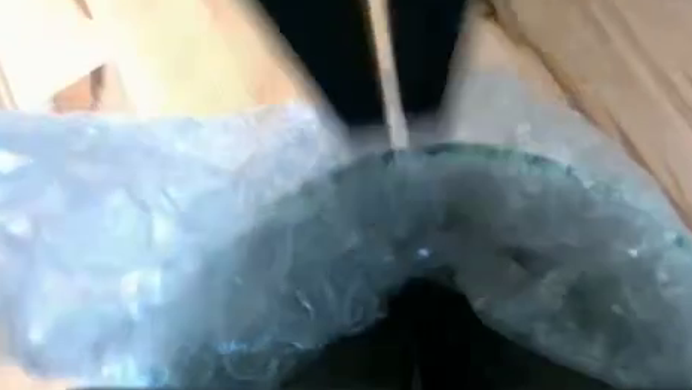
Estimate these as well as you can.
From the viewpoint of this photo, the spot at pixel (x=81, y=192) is 193 mm away.
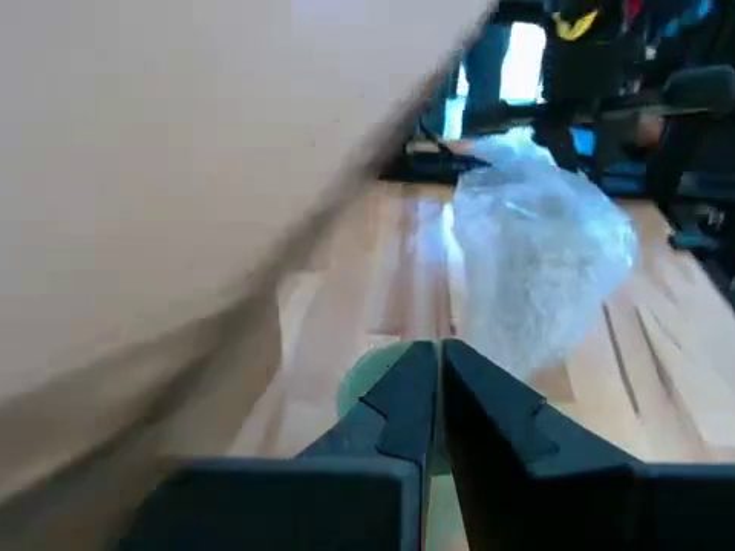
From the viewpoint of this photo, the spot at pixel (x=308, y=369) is 382 mm away.
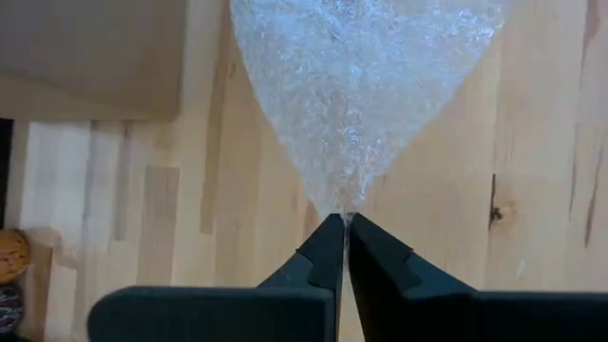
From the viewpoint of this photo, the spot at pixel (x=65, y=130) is 331 mm away.
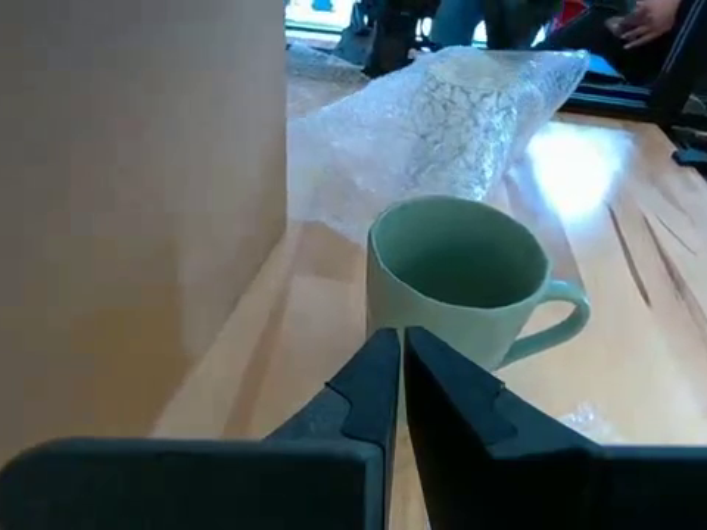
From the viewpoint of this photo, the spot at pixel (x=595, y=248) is 388 mm away.
